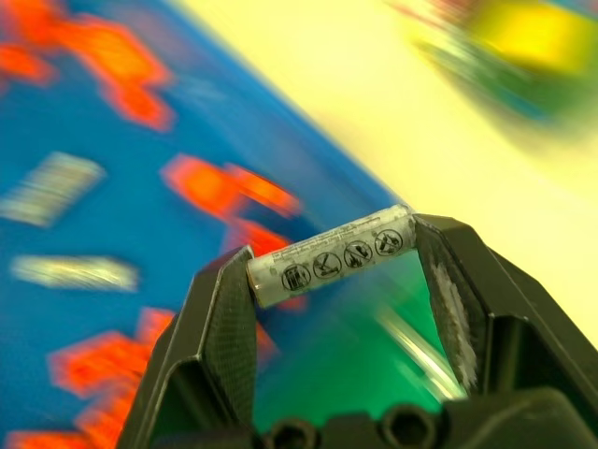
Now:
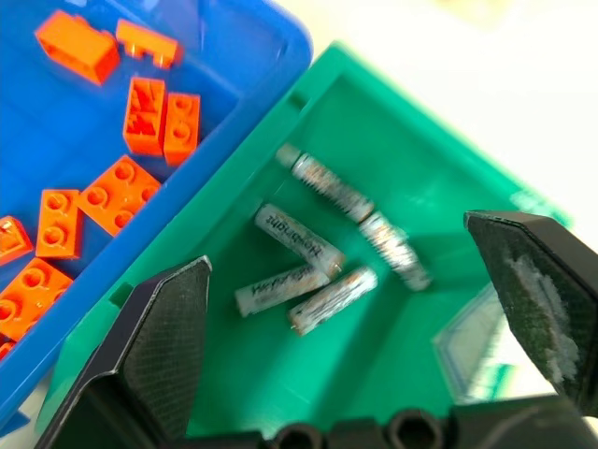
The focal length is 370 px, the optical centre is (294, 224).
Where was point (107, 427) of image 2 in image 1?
on the gripper
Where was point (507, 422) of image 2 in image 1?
on the gripper
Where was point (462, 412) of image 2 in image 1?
on the gripper
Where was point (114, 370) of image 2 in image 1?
on the gripper
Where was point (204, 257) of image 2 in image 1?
on the gripper
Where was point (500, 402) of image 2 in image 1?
on the gripper
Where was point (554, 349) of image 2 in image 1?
on the gripper
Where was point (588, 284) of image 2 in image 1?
on the gripper
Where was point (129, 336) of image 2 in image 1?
on the gripper
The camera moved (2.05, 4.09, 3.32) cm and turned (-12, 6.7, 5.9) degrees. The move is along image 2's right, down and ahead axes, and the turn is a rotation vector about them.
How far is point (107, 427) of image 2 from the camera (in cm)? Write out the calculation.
In image 1: it moves with the camera, so can't triangulate
Estimated depth ~ 5.9 cm
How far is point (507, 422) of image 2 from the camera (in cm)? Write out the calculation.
In image 1: it moves with the camera, so can't triangulate
Estimated depth ~ 4.5 cm
